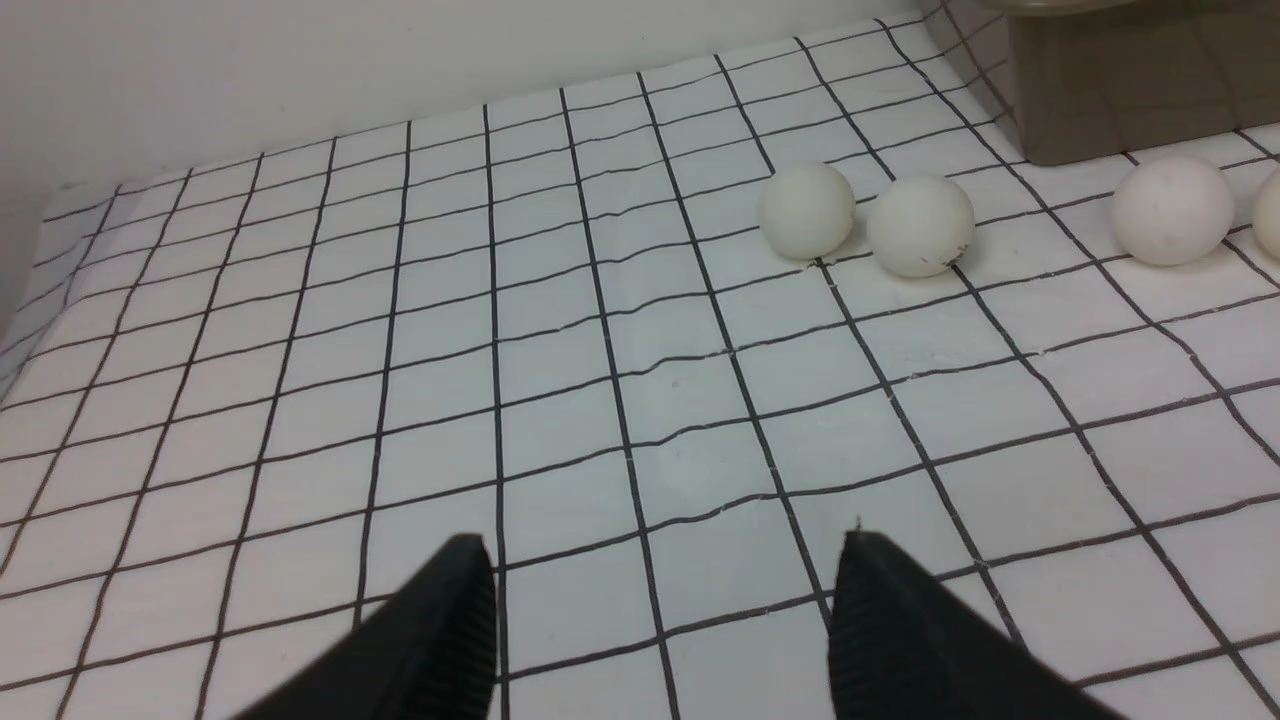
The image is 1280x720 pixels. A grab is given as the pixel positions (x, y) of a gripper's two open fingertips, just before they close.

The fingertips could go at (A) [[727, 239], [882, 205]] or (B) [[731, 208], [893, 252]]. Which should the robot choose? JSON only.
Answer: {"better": "A", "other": "blocked"}

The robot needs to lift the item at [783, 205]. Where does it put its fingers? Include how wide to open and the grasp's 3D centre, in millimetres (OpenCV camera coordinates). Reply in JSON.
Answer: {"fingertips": [[732, 243], [873, 203]], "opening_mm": 65, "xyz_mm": [70, -65, 397]}

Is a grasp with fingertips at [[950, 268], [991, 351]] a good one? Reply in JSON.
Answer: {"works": false, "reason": "finger_hits_object"}

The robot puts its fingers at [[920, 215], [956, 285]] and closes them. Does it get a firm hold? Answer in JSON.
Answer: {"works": true}

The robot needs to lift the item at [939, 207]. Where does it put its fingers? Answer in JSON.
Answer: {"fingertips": [[847, 286], [999, 216]]}

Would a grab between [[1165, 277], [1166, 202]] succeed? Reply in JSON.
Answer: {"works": true}

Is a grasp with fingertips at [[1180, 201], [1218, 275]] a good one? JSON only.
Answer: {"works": true}

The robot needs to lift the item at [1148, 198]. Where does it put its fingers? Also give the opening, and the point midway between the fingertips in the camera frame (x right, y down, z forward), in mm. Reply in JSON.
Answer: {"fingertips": [[1092, 244], [1241, 225]], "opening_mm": 53, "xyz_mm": [199, -52, 346]}

